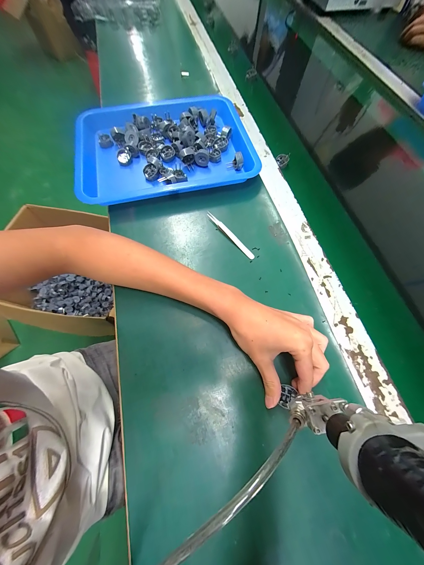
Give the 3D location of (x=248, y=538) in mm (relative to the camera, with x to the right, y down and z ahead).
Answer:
(37, 263, 197)

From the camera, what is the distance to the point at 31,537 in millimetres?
185

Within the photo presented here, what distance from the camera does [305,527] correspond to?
19.5 centimetres

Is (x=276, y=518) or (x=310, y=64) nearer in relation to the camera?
(x=276, y=518)

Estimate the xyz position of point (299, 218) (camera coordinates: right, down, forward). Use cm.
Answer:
(15.7, -11.5, 34.5)

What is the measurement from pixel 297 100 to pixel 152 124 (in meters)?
0.938

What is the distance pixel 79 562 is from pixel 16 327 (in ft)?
3.253

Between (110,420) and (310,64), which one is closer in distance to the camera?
(110,420)

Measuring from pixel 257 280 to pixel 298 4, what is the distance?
4.254 feet

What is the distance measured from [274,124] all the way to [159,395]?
769mm

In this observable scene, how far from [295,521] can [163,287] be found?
287 mm

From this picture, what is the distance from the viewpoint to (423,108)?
1.634ft

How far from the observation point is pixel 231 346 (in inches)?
10.08

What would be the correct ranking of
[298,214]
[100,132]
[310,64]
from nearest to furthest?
[298,214], [100,132], [310,64]

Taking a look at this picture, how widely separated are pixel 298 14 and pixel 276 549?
1576mm

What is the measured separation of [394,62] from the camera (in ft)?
2.189

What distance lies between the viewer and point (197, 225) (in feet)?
1.098

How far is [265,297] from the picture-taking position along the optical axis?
0.290m

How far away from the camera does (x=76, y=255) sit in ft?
0.772

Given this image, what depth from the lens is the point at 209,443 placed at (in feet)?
0.727

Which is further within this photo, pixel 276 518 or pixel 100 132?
pixel 100 132

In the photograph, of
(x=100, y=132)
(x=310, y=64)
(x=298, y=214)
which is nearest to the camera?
(x=298, y=214)

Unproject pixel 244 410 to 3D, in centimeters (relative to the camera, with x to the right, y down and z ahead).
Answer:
(4.0, 15.7, 23.3)
